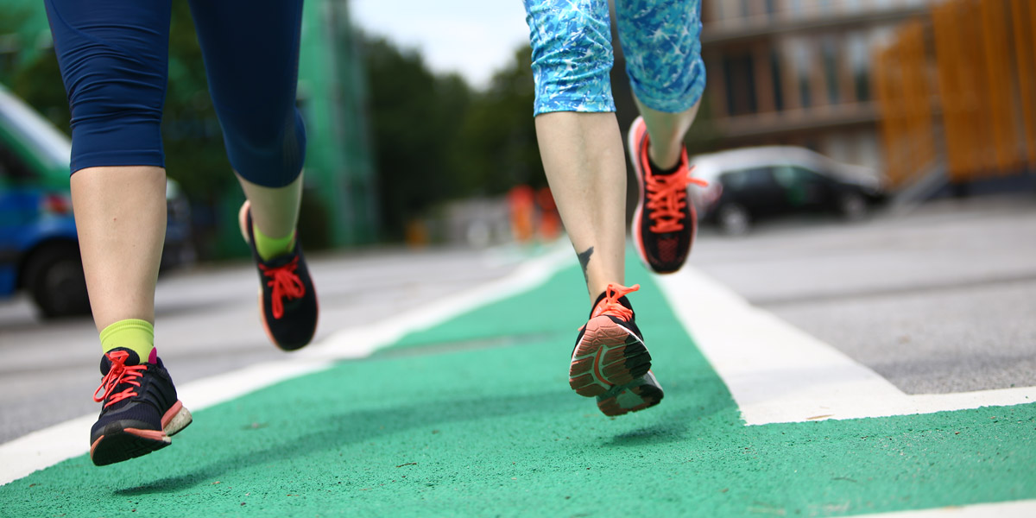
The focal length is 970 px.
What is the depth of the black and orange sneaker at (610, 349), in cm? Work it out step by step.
Edges: (616, 283), (616, 416)
True span across the view ≈ 23.3 cm
Span in pixels = 416 − 283 = 133 px
Distance from the camera = focal length × true span / span in pixels = 970 × 23.3 / 133 = 169.9 cm
